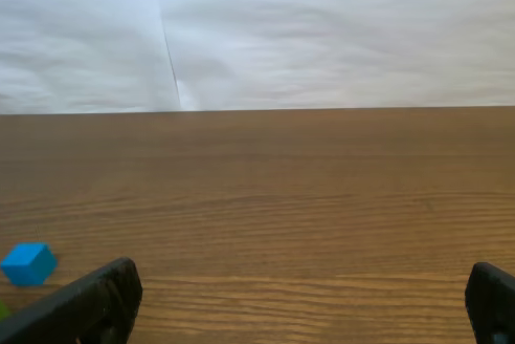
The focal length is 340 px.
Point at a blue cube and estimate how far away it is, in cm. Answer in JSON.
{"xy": [28, 263], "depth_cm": 30.0}
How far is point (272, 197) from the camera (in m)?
0.41
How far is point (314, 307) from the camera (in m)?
0.28
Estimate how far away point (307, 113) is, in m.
0.61
